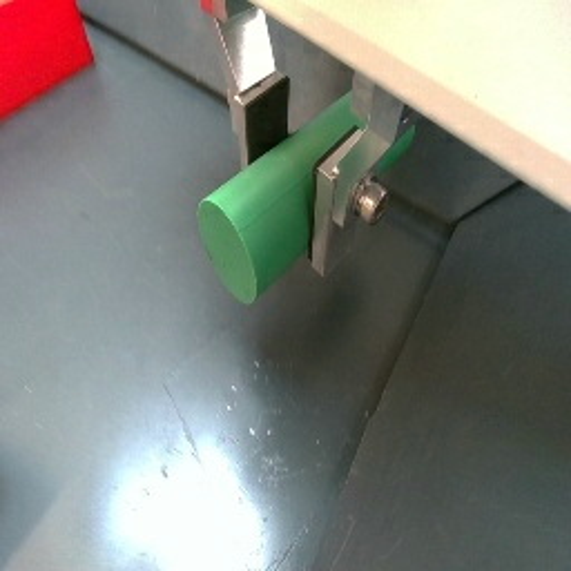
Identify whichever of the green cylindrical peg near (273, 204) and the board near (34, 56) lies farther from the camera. The board
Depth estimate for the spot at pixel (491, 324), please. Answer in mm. 134mm
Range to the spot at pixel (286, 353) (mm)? 166mm
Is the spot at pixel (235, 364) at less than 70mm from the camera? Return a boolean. False
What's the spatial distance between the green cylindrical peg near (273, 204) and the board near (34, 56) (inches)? 9.6in
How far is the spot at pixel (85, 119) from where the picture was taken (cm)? 25.0cm
